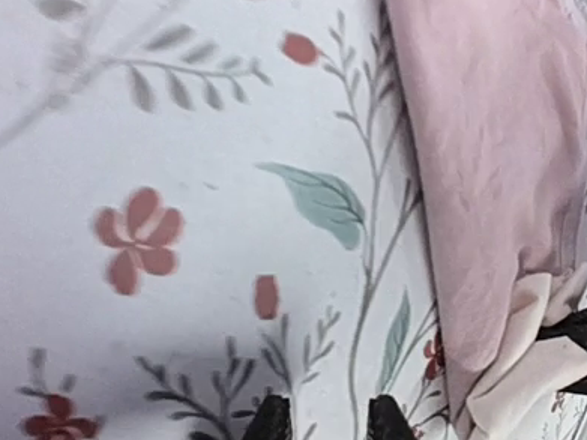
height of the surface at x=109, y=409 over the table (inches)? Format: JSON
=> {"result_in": 0.0}
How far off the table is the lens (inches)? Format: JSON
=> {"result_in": 3.1}
